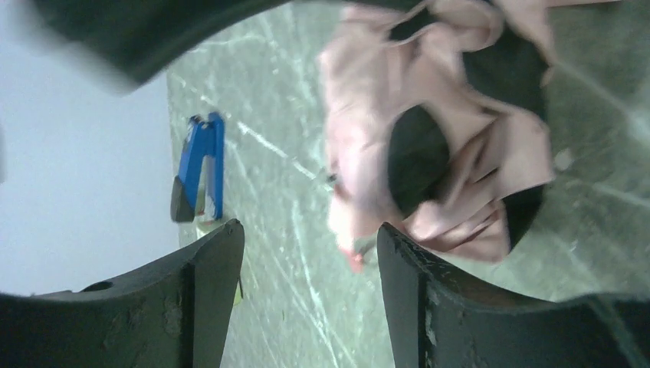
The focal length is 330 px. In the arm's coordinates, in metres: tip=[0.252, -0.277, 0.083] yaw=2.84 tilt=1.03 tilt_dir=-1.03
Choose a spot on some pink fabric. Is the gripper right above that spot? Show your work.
Pink fabric: pixel (385, 76)
Where the gripper would land: (346, 214)
Offset right in the picture ~ 0.025 m
Offset up in the picture ~ 0.064 m
Picture right, in the arm's axes = (cos(yaw), sin(yaw)) = (cos(2.84), sin(2.84)) = (-0.955, 0.297)
Picture up, in the arm's axes = (-sin(yaw), cos(yaw)) = (-0.297, -0.955)
Move = offset right * picture right + offset up * picture up = 0.025 * (-0.955, 0.297) + 0.064 * (-0.297, -0.955) = (-0.043, -0.054) m
Goal = tip + move = (0.252, -0.277) + (-0.043, -0.054) = (0.209, -0.331) m
Distance to move = sqrt((-0.043)**2 + (-0.054)**2) = 0.069 m
Lined up (within 0.02 m)? 0.069 >= 0.02, so no
